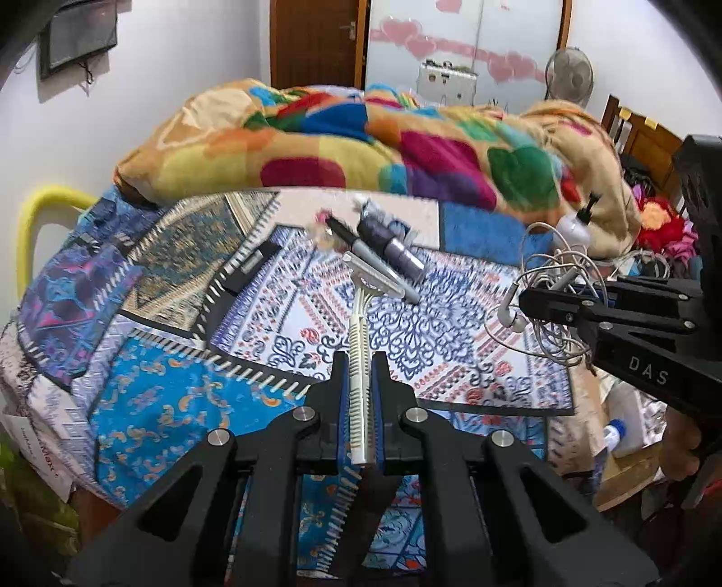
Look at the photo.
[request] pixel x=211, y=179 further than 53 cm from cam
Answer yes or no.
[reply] no
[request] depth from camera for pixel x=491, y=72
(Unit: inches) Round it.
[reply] Close to 55 in.
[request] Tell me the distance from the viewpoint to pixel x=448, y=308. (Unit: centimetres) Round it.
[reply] 25 cm from the camera.
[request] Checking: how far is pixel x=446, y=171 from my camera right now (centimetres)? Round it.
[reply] It's 40 cm away.
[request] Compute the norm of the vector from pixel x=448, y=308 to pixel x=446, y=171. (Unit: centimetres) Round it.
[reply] ~26 cm
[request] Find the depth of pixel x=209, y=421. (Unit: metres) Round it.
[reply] About 0.17 m from the camera.
